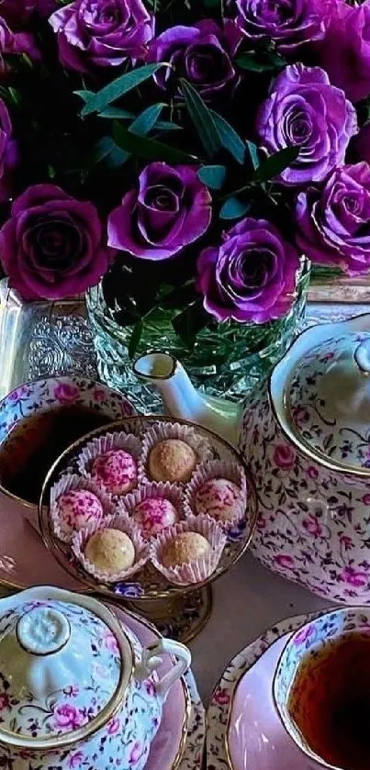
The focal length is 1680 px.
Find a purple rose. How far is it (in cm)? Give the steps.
Location: (307, 123)
Opposite edges: (297, 64), (316, 181)
Apparent size = sqrt((316 - 297)**2 + (181 - 64)**2) = 119 px
Physical size ~ 6.7 cm
Distance from the camera = focal length * physical size / apparent size = 1680 * 6.7 / 119 = 94.6 cm
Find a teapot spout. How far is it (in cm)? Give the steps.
Location: (187, 396)
Opposite edges: (138, 358), (238, 434)
Apparent size = sqrt((238 - 138)**2 + (434 - 358)**2) = 126 px
Physical size ~ 7.7 cm
Distance from the camera = focal length * physical size / apparent size = 1680 * 7.7 / 126 = 102.7 cm
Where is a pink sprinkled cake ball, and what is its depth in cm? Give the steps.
Location: (218, 499)
Opposite edges: (195, 497), (240, 501)
Apparent size = sqrt((240 - 195)**2 + (501 - 497)**2) = 45 px
Physical size ~ 2.6 cm
Distance from the camera = focal length * physical size / apparent size = 1680 * 2.6 / 45 = 97.1 cm
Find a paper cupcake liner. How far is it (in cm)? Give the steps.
Location: (109, 525)
Opposite edges: (72, 549), (148, 548)
Apparent size = sqrt((148 - 72)**2 + (549 - 548)**2) = 76 px
Physical size ~ 4.4 cm
Distance from the camera = focal length * physical size / apparent size = 1680 * 4.4 / 76 = 97.3 cm
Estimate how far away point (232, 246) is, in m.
0.971
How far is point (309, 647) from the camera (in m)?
0.941
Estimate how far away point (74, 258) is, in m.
0.966
